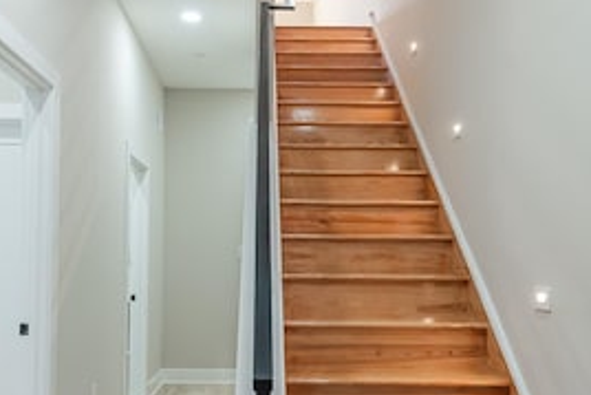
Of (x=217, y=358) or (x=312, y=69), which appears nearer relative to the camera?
(x=312, y=69)

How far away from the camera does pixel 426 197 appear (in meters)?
3.83

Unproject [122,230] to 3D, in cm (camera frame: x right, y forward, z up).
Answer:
(-120, 469, -24)

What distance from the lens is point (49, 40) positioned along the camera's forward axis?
3.16 m

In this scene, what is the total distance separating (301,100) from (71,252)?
75.5 inches

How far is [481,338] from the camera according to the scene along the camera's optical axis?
2876 millimetres

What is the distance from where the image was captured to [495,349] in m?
2.79

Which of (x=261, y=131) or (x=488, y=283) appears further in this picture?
(x=488, y=283)

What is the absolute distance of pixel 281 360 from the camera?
235cm

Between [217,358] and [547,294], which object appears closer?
[547,294]

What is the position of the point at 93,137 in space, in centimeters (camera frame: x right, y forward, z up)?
(-118, 399, 34)

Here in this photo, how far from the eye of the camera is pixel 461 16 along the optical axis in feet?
11.2

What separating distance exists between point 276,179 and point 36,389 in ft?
4.89

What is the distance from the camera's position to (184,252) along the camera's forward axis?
6715 mm

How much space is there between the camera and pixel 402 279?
10.1ft

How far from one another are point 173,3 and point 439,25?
1.91 metres

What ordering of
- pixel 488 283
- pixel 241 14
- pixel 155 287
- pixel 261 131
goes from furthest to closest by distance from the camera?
pixel 155 287 → pixel 241 14 → pixel 488 283 → pixel 261 131

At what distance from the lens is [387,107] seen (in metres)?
4.57

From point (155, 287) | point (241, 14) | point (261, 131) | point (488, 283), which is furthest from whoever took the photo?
point (155, 287)

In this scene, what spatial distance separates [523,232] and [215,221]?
4.49 metres

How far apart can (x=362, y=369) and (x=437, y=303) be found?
54 cm

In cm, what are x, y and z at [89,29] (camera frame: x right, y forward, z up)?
(-117, 391, 93)

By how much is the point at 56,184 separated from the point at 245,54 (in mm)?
2954
